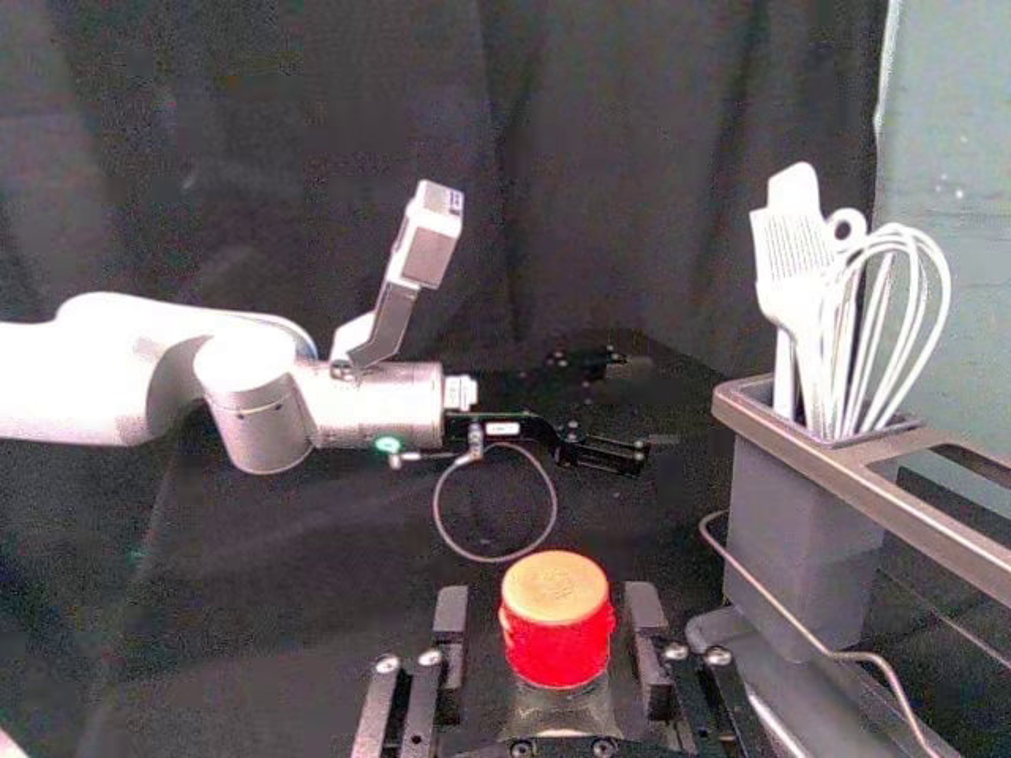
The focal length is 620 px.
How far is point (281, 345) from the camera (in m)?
0.395
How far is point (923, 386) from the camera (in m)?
0.816
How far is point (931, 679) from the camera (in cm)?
32.8
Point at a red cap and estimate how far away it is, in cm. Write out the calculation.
Pixel: (556, 615)
Edge pixels: (556, 551), (556, 686)
Span in the image = 686 - 551 = 135 px
Real span ~ 3.5 cm
Distance from the camera = focal length * real span / span in the image = 620 * 3.5 / 135 = 16.1 cm
